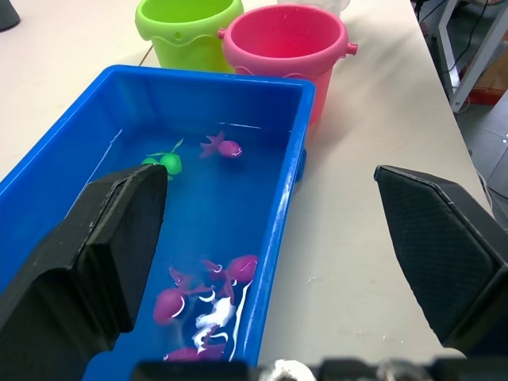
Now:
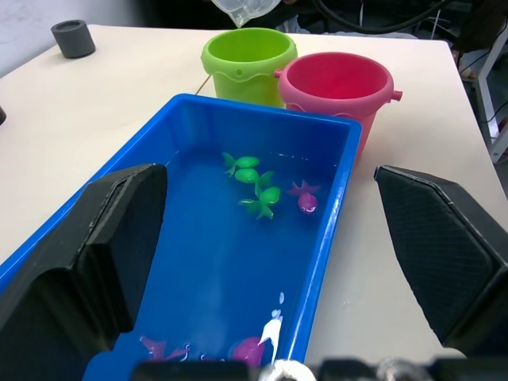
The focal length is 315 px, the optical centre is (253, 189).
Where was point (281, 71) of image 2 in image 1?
[224, 30]
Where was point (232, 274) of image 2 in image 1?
[187, 260]
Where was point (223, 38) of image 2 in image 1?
out of view
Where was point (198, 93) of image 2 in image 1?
[140, 63]
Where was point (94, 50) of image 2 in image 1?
[18, 21]
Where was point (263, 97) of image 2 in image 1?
[208, 61]
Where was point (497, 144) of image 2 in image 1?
[458, 93]
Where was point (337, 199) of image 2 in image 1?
[290, 172]
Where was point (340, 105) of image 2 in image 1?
[289, 65]
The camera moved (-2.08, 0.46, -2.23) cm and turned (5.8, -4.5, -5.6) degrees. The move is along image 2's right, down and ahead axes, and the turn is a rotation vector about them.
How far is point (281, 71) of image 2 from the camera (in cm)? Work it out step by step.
In image 1: (224, 30)
Lens distortion: small
With the camera's turn undone = (224, 30) rotated by (-5.8, 4.5, 5.6) degrees = (263, 68)
Parallax in x = 263 - 281 = -18 px
Pixels from centre = 263 - 253 = 10 px
Depth = (focal length · move right - pixels from centre · move ahead) / parallax = (315 · (-2.08) - 10 · (-2.23)) / (-18) = (-655.2 - (-22.3)) / (-18) = -632.9 / (-18) = 35.2 cm
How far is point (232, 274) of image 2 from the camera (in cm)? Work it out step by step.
In image 1: (187, 260)
Lens distortion: small
With the camera's turn undone = (187, 260) rotated by (-5.8, 4.5, 5.6) degrees = (203, 287)
Parallax in x = 203 - 232 = -29 px
Pixels from centre = 203 - 253 = -50 px
Depth = (focal length · move right - pixels from centre · move ahead) / parallax = (315 · (-2.08) - (-50) · (-2.23)) / (-29) = (-655.2 - 111.5) / (-29) = -766.7 / (-29) = 26.4 cm
